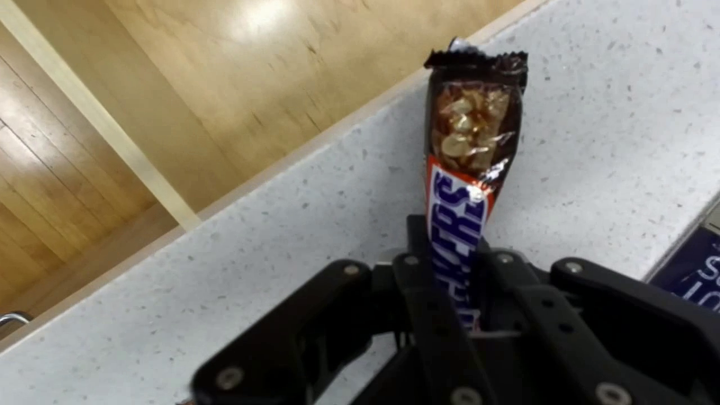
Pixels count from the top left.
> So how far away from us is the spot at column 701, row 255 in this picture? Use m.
0.185
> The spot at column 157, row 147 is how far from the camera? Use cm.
24.3
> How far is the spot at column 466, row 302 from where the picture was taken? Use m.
0.142
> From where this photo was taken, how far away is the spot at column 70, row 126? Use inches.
39.5
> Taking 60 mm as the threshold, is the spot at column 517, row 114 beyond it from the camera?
yes
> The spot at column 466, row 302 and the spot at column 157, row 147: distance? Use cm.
19.8
